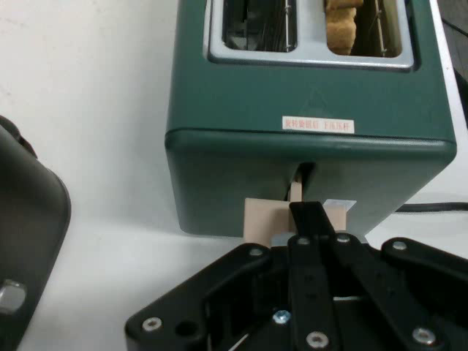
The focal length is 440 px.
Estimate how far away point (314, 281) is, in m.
0.118
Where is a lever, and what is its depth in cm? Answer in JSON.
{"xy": [259, 219], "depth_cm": 21.2}
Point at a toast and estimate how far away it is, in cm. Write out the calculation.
Pixel: (339, 28)
Edge pixels: (326, 27), (355, 27)
Size in pixels = 355 − 326 = 29 px
Physical size ≈ 1.3 cm
Distance from the camera = focal length × physical size / size in pixels = 440 × 1.3 / 29 = 19.7 cm
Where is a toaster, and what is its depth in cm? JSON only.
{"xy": [307, 88], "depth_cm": 19.4}
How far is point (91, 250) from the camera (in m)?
0.317
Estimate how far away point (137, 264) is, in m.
0.315
